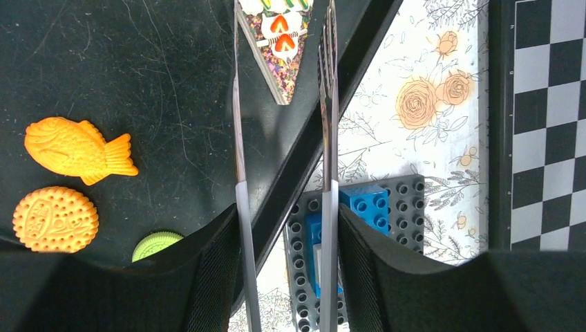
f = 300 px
Who's closer to the camera, the round orange cookie at (55, 219) or the point at (572, 52)? Tell me briefly.
Answer: The round orange cookie at (55, 219) is closest.
Who's closer to the camera, the fish cookie at (75, 149) or the point at (481, 203)? Tell me briefly.
Answer: The fish cookie at (75, 149) is closest.
Who's closer to the camera, the sprinkled cake slice at (280, 41) or the point at (309, 24)? Tell me briefly.
Answer: The sprinkled cake slice at (280, 41) is closest.
camera to the point at (57, 178) distance pls
No need to be exact. Tell me briefly.
Answer: Looks like 199 mm.
Tell me how far into the scene the point at (78, 79) sits, measured from the camera. No need to be exact. Tell me briefly.
Answer: Estimated at 191 mm.
Check whether the distance from the camera to the point at (186, 124) is below 100 mm. (yes/no)
Answer: No.
Compute the depth of the point at (60, 240) in camera coordinates. No need to be exact. Tell me briefly.
Answer: About 197 mm from the camera.
